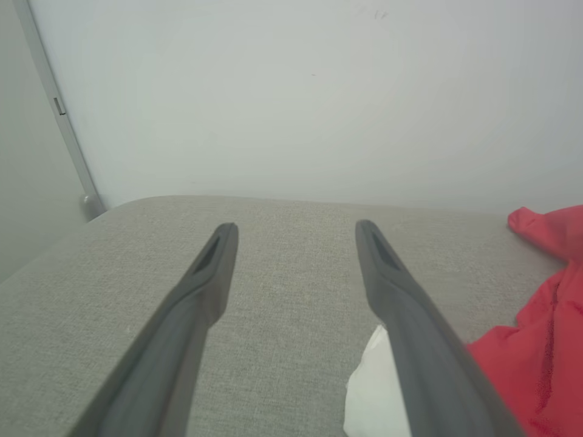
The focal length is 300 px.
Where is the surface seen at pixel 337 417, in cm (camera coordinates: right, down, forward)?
(2.9, 12.4, 18.4)

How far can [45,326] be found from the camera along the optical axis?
0.861 ft

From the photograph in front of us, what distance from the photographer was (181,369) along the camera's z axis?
65 mm

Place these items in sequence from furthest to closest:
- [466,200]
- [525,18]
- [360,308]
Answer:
[466,200] > [525,18] > [360,308]

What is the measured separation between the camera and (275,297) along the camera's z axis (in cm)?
27.1

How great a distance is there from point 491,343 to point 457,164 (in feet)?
1.450

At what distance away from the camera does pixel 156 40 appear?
553mm

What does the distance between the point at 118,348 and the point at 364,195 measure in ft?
1.649

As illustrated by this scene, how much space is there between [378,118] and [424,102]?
0.084 m

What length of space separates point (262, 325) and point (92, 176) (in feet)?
2.360

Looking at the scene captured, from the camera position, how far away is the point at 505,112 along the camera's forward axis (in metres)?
0.485

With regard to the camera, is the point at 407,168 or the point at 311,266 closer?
the point at 311,266

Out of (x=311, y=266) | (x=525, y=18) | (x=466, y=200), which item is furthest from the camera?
(x=466, y=200)

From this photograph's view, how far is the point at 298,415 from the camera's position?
187 millimetres

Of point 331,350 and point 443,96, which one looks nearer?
point 331,350

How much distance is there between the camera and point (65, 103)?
0.662 metres

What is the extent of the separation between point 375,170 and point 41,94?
2.301ft

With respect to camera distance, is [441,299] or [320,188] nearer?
[441,299]

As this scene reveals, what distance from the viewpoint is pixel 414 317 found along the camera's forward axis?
6.7cm

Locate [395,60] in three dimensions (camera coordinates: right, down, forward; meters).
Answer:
(0.176, -0.270, 0.484)

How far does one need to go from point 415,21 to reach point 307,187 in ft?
1.168

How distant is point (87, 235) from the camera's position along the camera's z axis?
0.399 metres

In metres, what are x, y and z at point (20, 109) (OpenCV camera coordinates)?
(-0.524, -0.211, 0.575)
